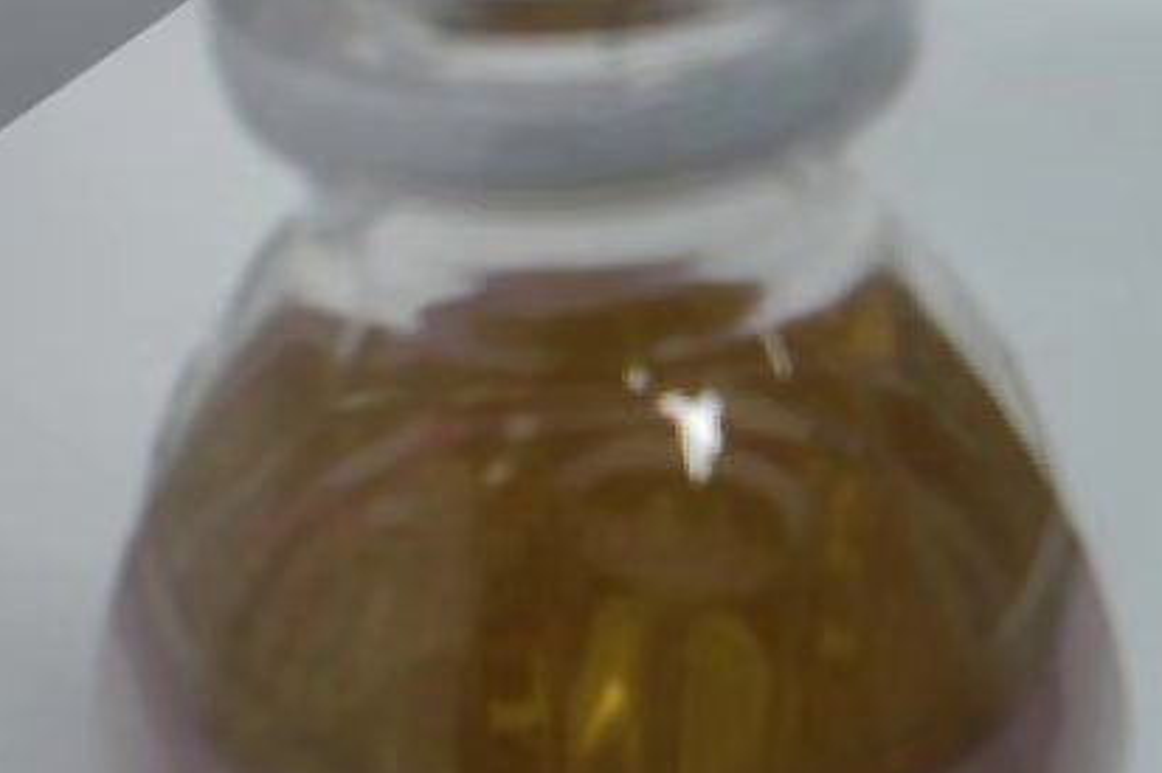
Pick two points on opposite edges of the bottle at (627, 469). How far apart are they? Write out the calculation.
True span ≈ 21.7 cm
Edge pixels: (156, 469), (1048, 469)
Span in pixels = 1048 − 156 = 892 px
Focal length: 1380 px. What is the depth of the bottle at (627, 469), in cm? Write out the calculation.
Depth = focal length × true span ÷ span in pixels = 1380 × 21.7 ÷ 892 = 33.6 cm
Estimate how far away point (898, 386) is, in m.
0.341
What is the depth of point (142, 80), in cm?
52.3
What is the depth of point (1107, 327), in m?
0.337
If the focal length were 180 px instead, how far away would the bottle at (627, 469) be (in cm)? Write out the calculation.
Depth = focal length × true span ÷ span in pixels = 180 × 21.7 ÷ 892 = 4.4 cm
